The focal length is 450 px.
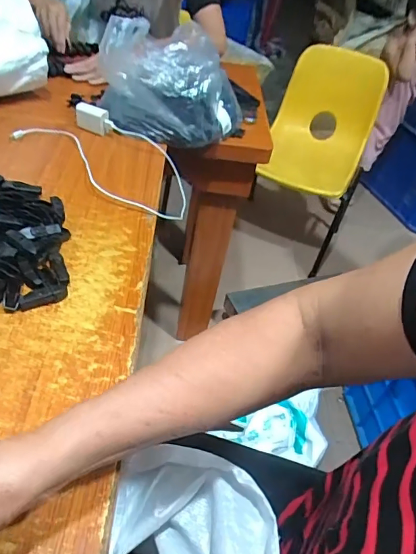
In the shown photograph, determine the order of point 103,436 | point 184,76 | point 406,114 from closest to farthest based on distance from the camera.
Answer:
point 103,436
point 184,76
point 406,114

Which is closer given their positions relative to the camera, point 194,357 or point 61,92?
point 194,357

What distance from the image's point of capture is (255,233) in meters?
1.708

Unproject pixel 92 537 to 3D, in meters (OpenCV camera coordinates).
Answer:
(-0.087, 0.196, 0.312)

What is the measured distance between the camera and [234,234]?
165.3 cm

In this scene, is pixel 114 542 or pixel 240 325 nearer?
pixel 240 325

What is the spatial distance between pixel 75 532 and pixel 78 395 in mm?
121

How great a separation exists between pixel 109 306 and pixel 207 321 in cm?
83.7

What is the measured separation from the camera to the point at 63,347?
1.447 feet

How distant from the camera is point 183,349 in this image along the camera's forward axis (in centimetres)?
32.8

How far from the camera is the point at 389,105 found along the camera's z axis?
5.778 feet

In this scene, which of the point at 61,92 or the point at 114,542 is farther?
the point at 61,92

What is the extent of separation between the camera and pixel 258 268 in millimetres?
1688

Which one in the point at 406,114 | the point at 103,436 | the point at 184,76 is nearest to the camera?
the point at 103,436

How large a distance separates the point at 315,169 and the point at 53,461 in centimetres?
164.5

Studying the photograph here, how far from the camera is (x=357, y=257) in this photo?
202.6 centimetres

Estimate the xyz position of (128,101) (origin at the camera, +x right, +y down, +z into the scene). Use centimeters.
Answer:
(-14.4, -30.9, 81.6)

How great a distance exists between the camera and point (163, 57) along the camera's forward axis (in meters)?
0.746

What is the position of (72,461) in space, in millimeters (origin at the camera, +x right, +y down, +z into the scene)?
(-87, 119, 269)

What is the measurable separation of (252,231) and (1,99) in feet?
3.483

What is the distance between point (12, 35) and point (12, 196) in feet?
1.298

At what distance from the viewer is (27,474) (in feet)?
0.835

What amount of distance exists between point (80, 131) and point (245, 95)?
1.345 feet
